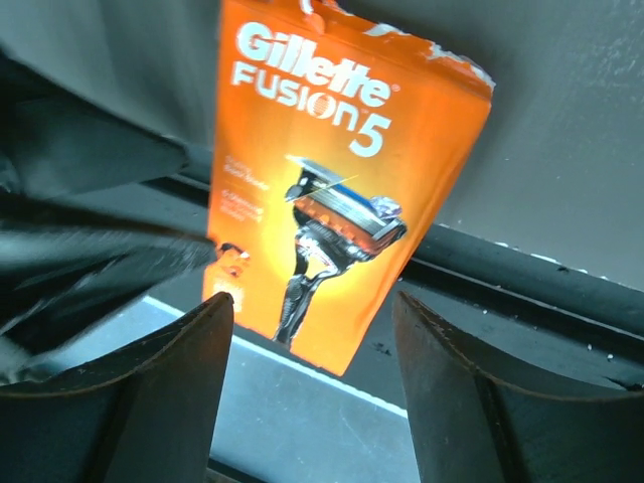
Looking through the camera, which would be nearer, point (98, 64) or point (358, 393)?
point (98, 64)

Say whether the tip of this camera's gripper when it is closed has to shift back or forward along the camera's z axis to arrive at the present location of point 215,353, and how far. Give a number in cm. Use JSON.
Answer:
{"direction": "back", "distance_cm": 2.7}

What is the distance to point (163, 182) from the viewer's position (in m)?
0.249

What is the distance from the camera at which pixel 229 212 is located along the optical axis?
19.4cm

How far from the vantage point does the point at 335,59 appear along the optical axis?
0.133 m

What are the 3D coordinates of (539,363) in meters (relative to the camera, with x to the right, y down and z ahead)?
(0.115, 0.063, 0.206)

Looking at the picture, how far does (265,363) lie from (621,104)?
0.276m

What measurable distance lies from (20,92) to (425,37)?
15.9 centimetres

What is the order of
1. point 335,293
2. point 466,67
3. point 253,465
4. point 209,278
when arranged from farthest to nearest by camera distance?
1. point 253,465
2. point 209,278
3. point 335,293
4. point 466,67

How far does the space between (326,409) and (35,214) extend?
0.866 feet

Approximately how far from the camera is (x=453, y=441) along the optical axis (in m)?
0.083

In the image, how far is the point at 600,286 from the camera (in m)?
0.179

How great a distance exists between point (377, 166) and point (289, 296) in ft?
0.309

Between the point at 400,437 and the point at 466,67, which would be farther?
the point at 400,437

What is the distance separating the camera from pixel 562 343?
19.4 centimetres

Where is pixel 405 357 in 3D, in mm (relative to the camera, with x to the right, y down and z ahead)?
(27, 37, 128)

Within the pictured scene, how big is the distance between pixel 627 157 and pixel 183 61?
0.613 ft

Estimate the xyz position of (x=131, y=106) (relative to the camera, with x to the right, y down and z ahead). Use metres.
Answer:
(-0.104, -0.076, 0.214)

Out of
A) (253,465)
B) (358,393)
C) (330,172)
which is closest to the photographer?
(330,172)

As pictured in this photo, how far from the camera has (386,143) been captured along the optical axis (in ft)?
0.471

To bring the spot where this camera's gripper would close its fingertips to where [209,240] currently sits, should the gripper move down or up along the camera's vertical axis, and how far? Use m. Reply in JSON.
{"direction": "up", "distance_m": 0.022}

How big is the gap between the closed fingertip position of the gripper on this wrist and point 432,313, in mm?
48

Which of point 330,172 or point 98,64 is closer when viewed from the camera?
point 330,172

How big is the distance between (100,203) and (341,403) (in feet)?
0.763

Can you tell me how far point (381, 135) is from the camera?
0.142 m

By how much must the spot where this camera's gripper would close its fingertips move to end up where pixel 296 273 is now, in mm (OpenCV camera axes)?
(-9, -6, 52)

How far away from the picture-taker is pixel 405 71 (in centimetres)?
12.7
